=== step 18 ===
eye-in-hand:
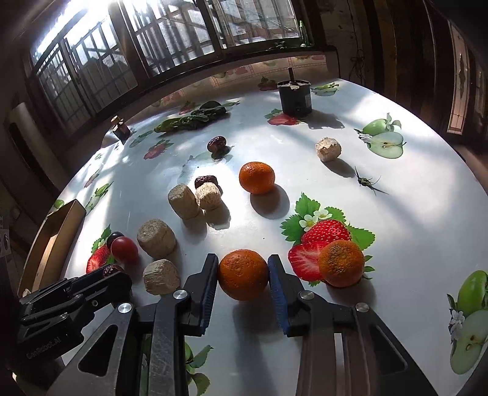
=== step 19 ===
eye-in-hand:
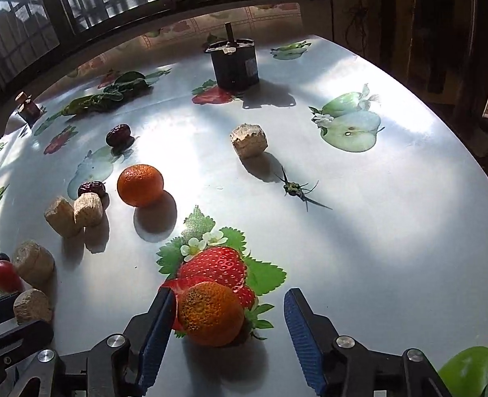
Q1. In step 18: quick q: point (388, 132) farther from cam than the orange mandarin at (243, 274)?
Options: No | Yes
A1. Yes

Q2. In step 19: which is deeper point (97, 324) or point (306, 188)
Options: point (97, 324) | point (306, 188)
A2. point (306, 188)

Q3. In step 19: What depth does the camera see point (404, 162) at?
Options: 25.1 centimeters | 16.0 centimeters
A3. 16.0 centimeters

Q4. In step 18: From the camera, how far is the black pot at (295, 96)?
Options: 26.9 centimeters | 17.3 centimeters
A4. 26.9 centimeters

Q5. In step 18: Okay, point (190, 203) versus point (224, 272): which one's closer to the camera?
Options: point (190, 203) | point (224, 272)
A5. point (224, 272)

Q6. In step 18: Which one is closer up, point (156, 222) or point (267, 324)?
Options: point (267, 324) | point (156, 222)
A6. point (267, 324)

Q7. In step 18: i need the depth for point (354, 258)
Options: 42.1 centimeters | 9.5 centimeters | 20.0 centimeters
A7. 9.5 centimeters

